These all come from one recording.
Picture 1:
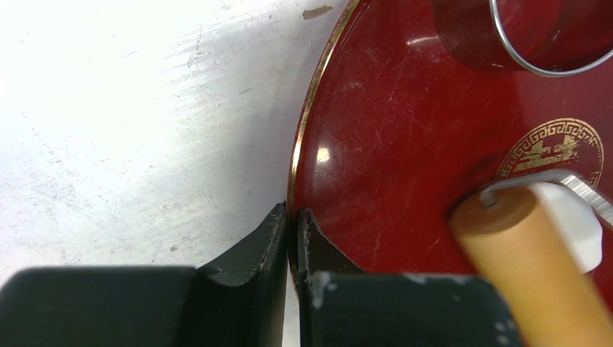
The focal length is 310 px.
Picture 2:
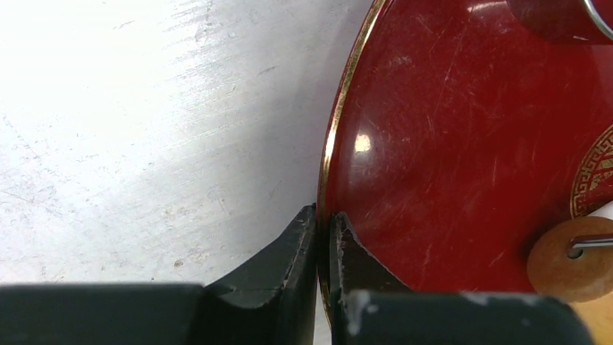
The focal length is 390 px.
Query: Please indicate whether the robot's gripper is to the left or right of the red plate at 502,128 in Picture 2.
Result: left
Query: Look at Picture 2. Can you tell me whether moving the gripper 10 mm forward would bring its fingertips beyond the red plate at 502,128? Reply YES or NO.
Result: NO
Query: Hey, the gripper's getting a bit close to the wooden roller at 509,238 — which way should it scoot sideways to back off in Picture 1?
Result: left
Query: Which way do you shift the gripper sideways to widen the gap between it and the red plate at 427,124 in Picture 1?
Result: left
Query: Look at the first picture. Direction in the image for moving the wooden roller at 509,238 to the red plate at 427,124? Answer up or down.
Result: up
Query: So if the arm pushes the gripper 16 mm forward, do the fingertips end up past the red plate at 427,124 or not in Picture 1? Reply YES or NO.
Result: NO
